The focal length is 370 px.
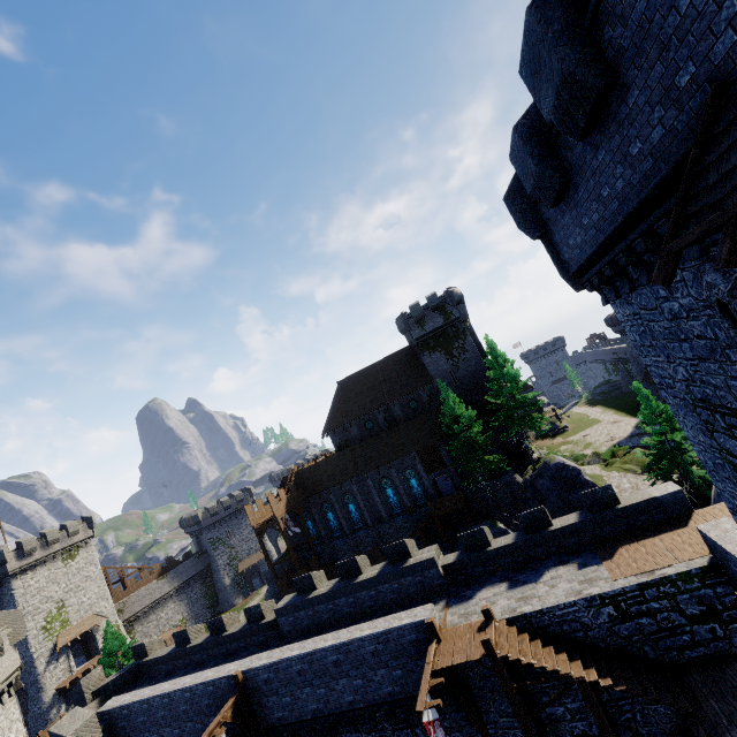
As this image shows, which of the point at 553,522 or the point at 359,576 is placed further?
the point at 359,576

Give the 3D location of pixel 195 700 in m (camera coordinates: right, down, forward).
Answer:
(-8.42, 16.14, 17.91)

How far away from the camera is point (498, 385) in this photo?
118ft

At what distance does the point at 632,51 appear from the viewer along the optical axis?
15.9 ft

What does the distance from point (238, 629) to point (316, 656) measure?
8.71 m

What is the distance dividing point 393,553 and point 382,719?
6393mm

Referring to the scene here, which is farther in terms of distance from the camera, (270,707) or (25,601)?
(25,601)

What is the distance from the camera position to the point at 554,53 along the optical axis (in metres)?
5.59

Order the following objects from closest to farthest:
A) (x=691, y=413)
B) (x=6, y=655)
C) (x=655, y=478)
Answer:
(x=691, y=413) → (x=6, y=655) → (x=655, y=478)

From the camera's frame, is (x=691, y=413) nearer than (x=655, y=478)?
Yes

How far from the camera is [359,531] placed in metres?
42.1

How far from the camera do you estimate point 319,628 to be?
19922 mm

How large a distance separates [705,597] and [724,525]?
8.14 ft

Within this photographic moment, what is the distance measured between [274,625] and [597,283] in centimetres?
2342

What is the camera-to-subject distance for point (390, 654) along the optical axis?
15.0 metres

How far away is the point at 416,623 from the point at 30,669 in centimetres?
5441

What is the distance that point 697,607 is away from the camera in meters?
12.3

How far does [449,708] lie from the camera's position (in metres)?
14.8

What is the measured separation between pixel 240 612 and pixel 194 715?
48.7 meters

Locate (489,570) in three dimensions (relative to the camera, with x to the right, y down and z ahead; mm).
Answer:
(5790, 9632, 17562)

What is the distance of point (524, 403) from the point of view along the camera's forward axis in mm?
34875

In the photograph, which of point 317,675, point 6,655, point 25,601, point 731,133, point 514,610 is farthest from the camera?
point 25,601

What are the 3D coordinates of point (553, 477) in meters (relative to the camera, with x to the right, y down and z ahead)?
(16.88, 9.94, 33.66)
